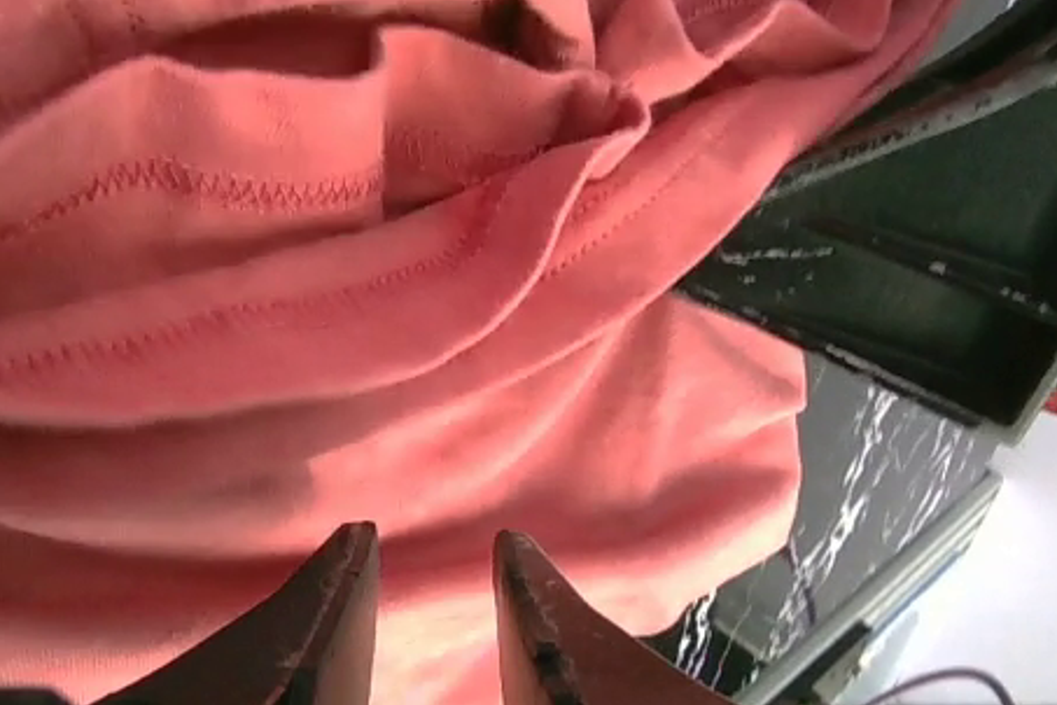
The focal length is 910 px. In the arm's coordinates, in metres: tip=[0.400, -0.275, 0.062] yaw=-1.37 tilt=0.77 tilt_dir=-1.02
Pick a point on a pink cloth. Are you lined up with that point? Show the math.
Pink cloth: at (171, 220)
Where the gripper would land if lowered straight down: (365, 496)
Error right in the image: about -0.024 m
Error up in the image: about 0.055 m
Image right, in the arm's axes = (cos(yaw), sin(yaw)) = (cos(-1.37), sin(-1.37)) = (0.199, -0.980)
Image up, in the arm's axes = (-sin(yaw), cos(yaw)) = (0.980, 0.199)
Move = error right * image right + error up * image up = -0.024 * (0.199, -0.980) + 0.055 * (0.980, 0.199) = (0.049, 0.034) m
Goal = tip + move = (0.400, -0.275) + (0.049, 0.034) = (0.449, -0.241) m
Distance to move = sqrt(0.049^2 + 0.034^2) = 0.060 m
Lined up (within 0.02 m)? 0.060 >= 0.02, so no
